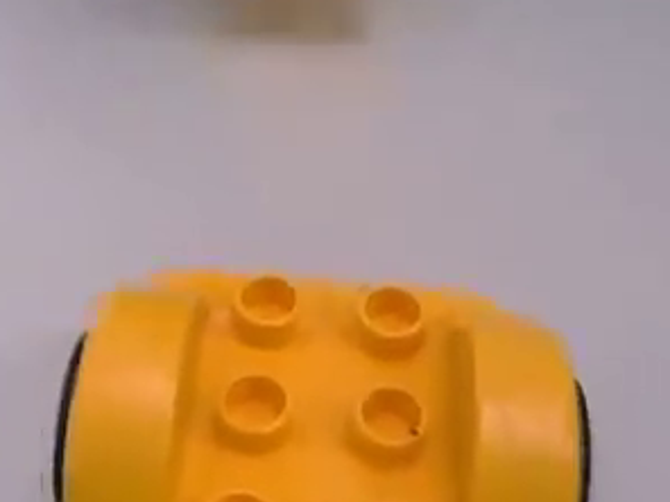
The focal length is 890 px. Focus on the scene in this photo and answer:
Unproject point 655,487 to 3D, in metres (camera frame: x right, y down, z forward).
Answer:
(0.046, 0.034, 0.127)

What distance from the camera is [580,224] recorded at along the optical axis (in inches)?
6.46

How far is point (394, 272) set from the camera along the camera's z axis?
0.151m

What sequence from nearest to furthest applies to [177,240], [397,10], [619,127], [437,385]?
1. [437,385]
2. [177,240]
3. [619,127]
4. [397,10]

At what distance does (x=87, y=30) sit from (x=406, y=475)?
0.436 ft

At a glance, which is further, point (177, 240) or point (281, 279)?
point (177, 240)

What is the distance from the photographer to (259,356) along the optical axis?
111 mm

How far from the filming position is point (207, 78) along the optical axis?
0.605ft

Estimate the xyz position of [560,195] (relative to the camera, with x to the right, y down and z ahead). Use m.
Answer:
(0.042, -0.010, 0.169)

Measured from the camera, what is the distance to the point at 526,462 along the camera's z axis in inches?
3.68

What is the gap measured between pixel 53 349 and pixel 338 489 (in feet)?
0.189

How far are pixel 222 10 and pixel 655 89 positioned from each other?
95 millimetres

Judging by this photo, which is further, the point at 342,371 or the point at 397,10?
the point at 397,10

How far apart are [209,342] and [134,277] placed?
0.133 ft

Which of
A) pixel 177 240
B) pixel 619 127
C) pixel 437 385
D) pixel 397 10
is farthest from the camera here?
pixel 397 10

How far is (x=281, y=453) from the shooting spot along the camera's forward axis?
10.1 cm

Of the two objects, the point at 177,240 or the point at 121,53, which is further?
the point at 121,53

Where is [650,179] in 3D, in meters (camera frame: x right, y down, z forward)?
(0.060, -0.013, 0.175)

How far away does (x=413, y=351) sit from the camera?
0.113 metres

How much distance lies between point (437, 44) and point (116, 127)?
0.074m

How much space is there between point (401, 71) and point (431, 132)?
0.020 m

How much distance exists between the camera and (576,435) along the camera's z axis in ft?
0.315

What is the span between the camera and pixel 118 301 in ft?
0.339
